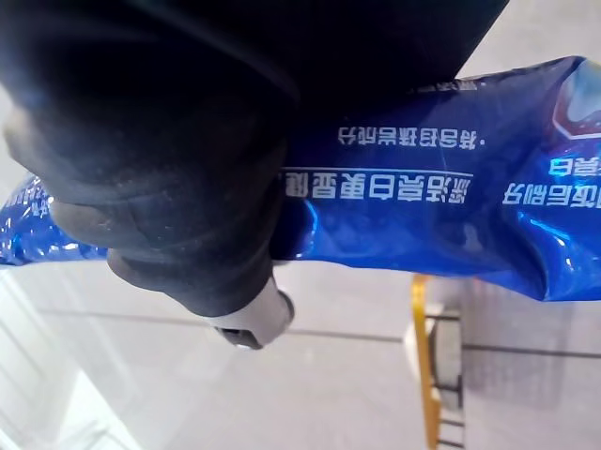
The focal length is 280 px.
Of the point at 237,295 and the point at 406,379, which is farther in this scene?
the point at 406,379

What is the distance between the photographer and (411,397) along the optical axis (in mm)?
580

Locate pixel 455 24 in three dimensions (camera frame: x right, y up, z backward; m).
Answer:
(0.044, 0.057, -0.075)

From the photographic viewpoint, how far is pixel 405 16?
0.226 feet

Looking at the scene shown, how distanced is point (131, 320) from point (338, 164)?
3.250 ft

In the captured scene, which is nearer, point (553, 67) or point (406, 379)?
point (553, 67)

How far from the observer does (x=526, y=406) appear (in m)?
0.482

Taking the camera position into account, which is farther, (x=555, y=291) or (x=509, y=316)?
(x=509, y=316)

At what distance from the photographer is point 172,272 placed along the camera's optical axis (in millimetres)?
83

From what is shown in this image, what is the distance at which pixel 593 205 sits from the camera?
0.083 m

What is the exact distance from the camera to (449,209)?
0.091 m

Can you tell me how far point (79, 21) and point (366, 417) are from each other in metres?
0.798

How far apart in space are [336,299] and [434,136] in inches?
18.81

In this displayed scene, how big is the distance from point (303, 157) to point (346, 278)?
43.7 centimetres

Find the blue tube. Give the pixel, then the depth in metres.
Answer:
(423, 206), 0.090 metres

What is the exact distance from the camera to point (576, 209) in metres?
0.085

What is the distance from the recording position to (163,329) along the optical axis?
0.835 metres

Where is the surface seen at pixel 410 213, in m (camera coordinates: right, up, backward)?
(0.038, 0.007, -0.091)
